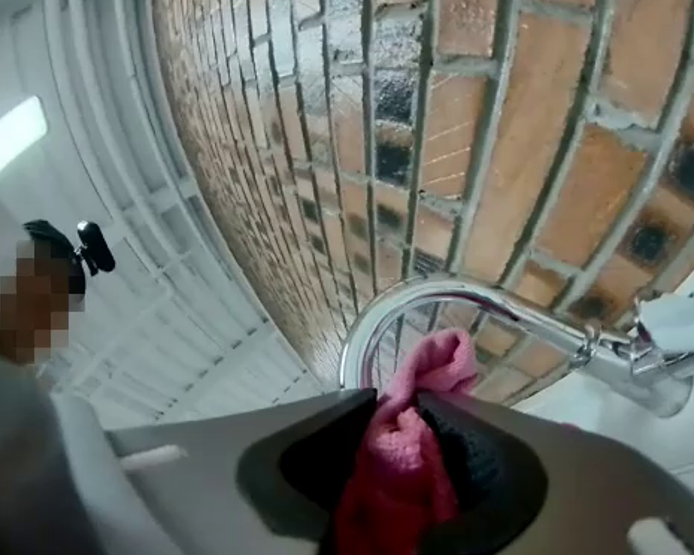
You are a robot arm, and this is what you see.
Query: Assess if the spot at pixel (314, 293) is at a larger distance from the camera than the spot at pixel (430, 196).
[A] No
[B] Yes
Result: B
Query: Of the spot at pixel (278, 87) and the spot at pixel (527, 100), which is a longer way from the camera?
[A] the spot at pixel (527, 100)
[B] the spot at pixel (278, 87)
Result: B
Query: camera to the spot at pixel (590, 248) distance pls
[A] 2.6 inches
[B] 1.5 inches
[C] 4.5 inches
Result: C
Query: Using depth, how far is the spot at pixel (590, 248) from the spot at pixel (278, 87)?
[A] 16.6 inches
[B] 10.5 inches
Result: A
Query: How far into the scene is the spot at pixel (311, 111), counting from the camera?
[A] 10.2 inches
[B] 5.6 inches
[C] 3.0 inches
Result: A
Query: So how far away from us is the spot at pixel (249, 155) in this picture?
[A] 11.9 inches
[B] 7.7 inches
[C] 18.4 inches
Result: C
